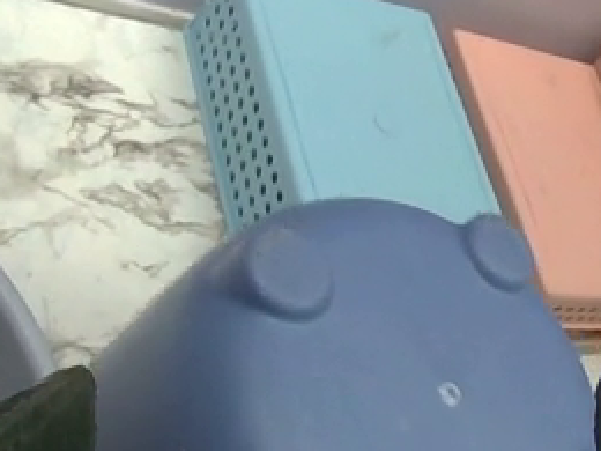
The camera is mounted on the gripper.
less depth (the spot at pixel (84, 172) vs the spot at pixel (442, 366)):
the spot at pixel (442, 366)
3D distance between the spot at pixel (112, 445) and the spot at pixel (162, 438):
3.6 centimeters
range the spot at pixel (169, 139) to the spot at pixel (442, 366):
39.6 centimeters
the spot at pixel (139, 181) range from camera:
65.9 centimeters
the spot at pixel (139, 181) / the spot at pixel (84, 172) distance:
4.0 centimeters
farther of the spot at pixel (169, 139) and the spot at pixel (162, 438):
the spot at pixel (169, 139)
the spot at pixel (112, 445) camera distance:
34.7 centimeters
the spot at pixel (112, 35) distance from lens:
71.4 centimeters
